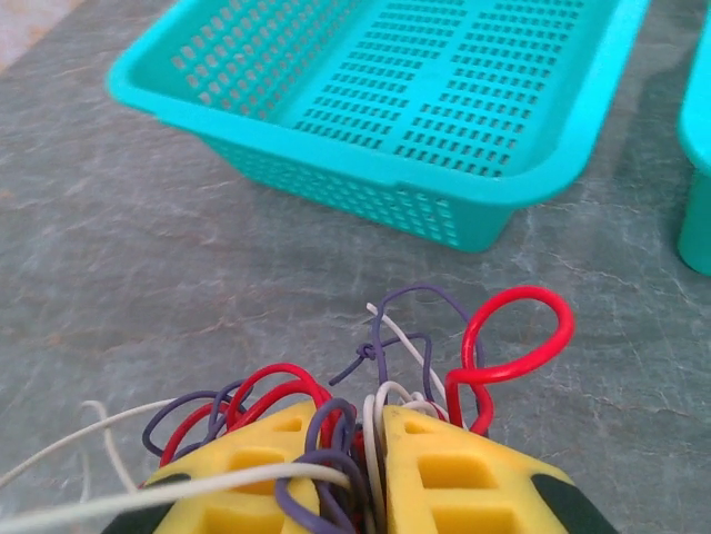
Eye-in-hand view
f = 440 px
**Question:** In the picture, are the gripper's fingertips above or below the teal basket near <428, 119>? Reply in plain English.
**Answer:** The gripper's fingertips appear below the teal basket near <428, 119> in the picture.

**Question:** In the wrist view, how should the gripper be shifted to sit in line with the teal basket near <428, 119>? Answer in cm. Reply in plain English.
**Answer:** Correction is 5.0 cm to the right and 2.7 cm up.

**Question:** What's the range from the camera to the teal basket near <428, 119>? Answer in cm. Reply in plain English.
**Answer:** Roughly 32.4 cm.

